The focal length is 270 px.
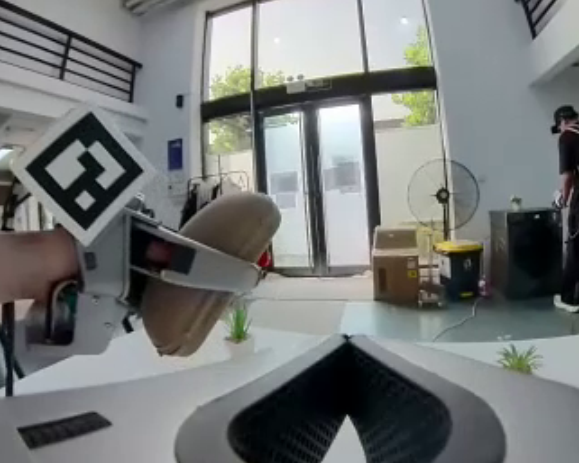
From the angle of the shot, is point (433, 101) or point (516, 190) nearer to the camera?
point (516, 190)

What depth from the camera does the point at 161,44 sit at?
369.5 centimetres

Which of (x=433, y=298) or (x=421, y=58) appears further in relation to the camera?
(x=421, y=58)

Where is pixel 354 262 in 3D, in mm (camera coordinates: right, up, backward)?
(830, -410, -3469)

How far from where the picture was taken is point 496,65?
87.95 inches

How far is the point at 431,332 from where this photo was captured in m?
1.85

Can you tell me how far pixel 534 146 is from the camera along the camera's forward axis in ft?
7.19

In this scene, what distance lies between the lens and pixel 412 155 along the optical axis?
301.7cm

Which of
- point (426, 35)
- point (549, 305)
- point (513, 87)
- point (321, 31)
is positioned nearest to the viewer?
point (549, 305)

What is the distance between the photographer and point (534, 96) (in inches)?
82.54

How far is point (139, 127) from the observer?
3.84 metres

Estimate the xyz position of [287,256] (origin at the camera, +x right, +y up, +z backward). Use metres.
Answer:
(-0.029, -0.349, -3.802)

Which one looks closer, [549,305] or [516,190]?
[549,305]

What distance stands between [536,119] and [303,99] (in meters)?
2.96

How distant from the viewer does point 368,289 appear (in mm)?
2944

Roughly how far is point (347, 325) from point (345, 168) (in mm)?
1981

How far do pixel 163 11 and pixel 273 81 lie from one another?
2.47 metres

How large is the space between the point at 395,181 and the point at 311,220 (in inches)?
47.94

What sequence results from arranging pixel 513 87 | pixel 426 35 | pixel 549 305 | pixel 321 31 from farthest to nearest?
pixel 321 31, pixel 426 35, pixel 513 87, pixel 549 305

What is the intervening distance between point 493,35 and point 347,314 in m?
3.66

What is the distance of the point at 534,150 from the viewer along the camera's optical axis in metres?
2.20

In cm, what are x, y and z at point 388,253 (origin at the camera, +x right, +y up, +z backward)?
(98.7, -23.3, -261.8)

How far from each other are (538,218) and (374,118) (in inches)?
88.40
